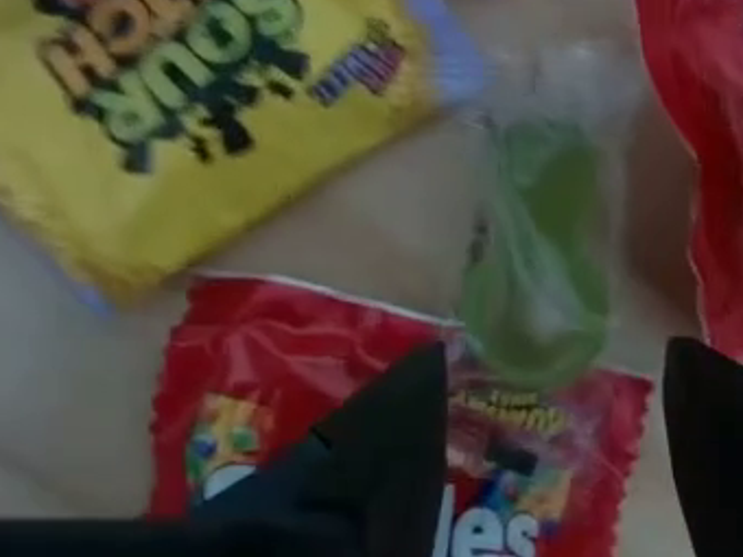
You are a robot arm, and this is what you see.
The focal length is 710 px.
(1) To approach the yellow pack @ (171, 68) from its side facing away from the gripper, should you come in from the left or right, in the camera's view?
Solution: left
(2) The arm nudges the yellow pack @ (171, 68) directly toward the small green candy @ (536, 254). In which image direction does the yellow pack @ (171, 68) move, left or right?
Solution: right
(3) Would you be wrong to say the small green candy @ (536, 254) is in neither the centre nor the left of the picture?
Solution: no
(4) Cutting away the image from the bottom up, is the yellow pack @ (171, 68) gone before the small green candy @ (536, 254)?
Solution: no
